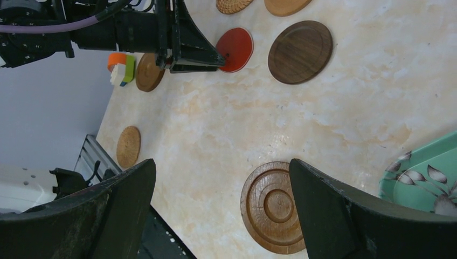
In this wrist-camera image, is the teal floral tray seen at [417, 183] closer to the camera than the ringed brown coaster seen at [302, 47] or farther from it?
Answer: Closer.
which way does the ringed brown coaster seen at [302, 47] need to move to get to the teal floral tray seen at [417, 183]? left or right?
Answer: Right.
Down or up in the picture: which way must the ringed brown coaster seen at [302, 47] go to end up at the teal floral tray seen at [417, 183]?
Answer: Down.
